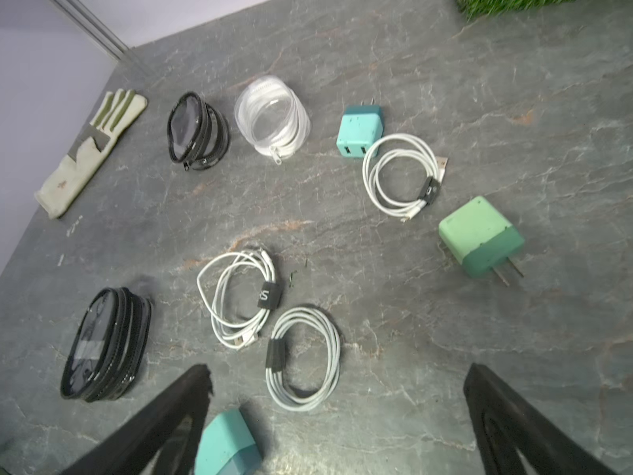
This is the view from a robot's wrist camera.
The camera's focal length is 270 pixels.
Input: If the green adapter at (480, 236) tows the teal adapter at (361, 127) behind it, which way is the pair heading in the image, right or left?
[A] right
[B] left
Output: [A] right
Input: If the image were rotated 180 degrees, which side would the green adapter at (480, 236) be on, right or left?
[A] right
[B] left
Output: [B] left
